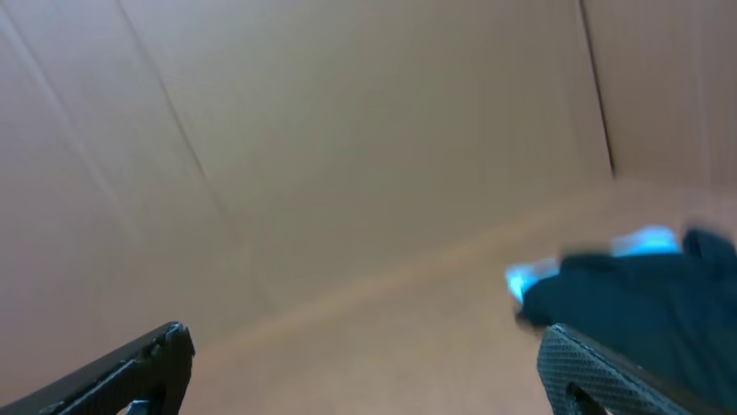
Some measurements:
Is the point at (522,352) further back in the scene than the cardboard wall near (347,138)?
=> no
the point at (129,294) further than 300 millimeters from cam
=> yes
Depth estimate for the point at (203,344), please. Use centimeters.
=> 63.8 centimeters
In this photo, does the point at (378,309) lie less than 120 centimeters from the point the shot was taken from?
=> yes
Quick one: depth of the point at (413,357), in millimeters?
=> 429 millimeters
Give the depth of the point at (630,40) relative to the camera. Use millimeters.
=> 570 millimeters
